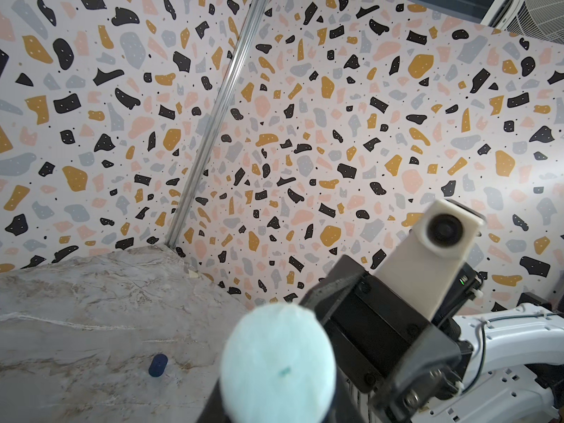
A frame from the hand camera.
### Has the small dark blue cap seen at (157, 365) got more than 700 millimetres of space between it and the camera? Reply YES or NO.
NO

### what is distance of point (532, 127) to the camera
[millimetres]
568 millimetres

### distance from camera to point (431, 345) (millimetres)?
135 millimetres

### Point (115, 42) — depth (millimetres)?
482 millimetres

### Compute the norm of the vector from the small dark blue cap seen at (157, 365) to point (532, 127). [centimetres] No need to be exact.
94 centimetres

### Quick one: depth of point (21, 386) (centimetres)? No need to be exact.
32 centimetres

